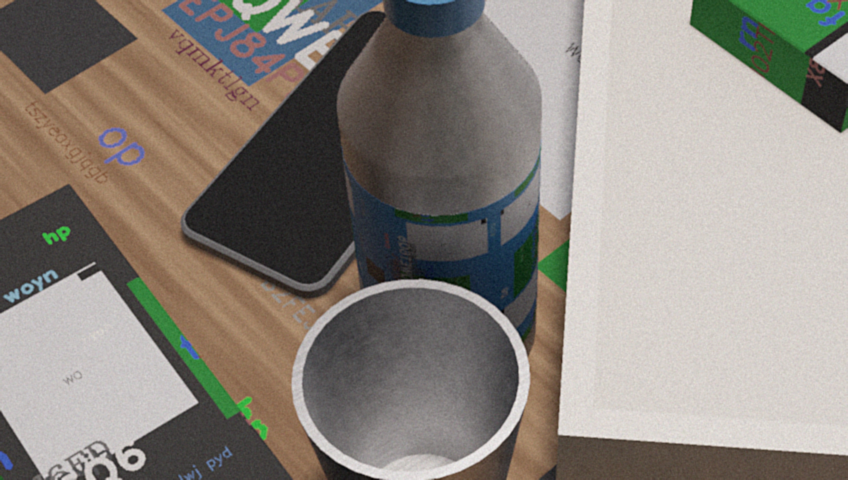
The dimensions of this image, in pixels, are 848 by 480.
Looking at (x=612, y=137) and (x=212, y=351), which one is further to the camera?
(x=612, y=137)

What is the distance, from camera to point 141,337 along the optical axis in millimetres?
491

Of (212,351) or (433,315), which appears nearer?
(433,315)

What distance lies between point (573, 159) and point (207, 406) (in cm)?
21.3

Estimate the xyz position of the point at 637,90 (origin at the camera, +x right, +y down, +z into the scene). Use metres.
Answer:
(0.090, -0.063, 0.638)

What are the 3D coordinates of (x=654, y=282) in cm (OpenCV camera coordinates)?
(8.8, 1.6, 57.7)

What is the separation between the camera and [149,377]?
48.1 cm

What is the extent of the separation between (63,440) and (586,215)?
0.184 metres

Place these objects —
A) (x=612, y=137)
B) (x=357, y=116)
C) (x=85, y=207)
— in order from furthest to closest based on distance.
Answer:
(x=612, y=137)
(x=85, y=207)
(x=357, y=116)

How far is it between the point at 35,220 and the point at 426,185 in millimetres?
151

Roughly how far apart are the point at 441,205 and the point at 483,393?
69 millimetres

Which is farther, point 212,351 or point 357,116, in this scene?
point 212,351

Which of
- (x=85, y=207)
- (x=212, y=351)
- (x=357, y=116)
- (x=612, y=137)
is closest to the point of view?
(x=357, y=116)

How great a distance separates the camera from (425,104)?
0.445 metres

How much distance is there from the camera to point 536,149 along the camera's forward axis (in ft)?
1.560

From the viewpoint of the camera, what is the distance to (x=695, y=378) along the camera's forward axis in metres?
0.550

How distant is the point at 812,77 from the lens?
2.009 ft

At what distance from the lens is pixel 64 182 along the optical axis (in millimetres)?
625

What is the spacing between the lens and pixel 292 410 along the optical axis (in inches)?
21.75

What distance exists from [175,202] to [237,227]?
0.036m

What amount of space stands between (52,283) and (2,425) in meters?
0.055

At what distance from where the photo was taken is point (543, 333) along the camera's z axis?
1.865 feet

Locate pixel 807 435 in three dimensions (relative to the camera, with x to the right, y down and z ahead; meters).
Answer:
(0.115, 0.058, 0.451)
